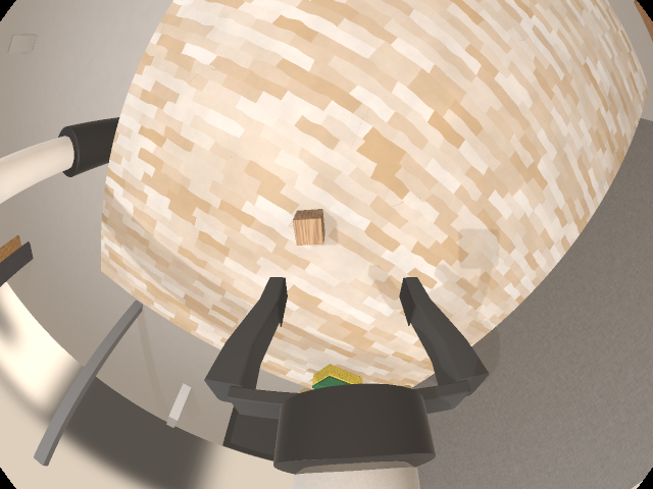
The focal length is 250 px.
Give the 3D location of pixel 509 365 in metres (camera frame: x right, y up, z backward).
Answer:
(0.395, -0.261, -0.382)

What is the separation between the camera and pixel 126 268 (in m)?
0.346

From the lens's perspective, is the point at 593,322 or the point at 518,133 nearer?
the point at 518,133

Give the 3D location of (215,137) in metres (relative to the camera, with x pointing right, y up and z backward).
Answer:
(-0.128, 0.124, -0.245)

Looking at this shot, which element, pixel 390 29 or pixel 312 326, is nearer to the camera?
pixel 390 29

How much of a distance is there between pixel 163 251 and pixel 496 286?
20.89 inches

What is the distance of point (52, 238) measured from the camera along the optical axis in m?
1.069

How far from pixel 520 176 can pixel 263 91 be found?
1.094 ft

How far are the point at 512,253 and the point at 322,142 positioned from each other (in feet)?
1.039

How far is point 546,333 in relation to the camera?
0.339 metres

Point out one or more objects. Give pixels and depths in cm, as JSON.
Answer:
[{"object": "cube", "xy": [309, 227], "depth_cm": 26.2}, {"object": "sponge", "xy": [334, 377], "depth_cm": 40.2}]

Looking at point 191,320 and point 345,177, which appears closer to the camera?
point 345,177

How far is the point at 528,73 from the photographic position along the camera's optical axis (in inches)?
7.07

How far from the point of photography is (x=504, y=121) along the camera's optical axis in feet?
0.710

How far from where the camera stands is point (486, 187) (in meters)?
0.259

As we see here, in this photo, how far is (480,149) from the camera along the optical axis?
237 millimetres

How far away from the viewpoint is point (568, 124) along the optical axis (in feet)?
0.649

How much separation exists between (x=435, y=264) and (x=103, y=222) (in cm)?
54.1
